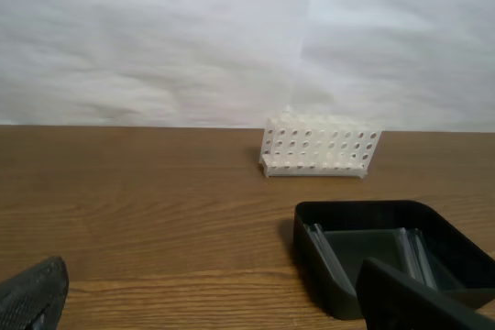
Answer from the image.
I'm curious how wide the white perforated rack is. In cm, please. Answer in JSON.
Answer: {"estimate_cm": 10.0}
Report the depth value at the white perforated rack. In cm, please. Answer in JSON.
Answer: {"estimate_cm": 48.5}
What is the longest dimension of the white perforated rack, in cm? Answer in JSON.
Answer: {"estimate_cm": 19.5}
